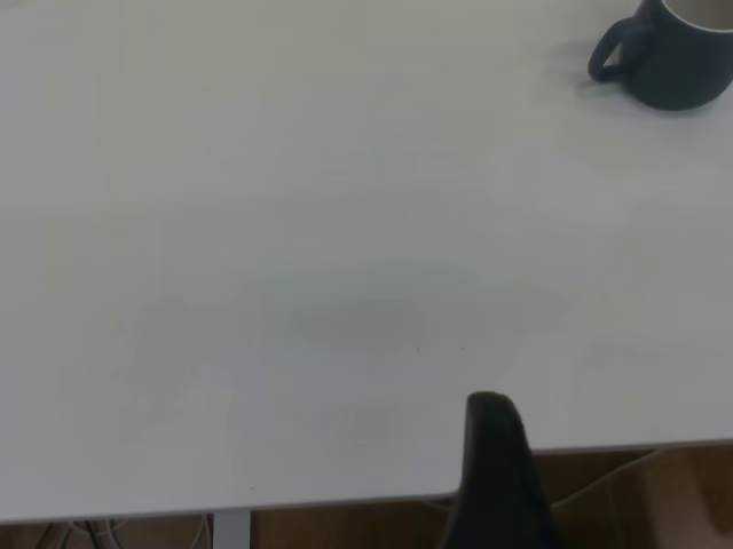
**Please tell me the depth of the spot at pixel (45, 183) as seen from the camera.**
54.9 cm

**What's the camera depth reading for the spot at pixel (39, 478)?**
45.6 cm

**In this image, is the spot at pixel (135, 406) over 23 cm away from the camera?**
yep

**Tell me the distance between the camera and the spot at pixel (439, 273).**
51.6 cm

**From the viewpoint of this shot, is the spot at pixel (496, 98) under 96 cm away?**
yep

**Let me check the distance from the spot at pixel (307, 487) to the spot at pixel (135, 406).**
12.9 cm

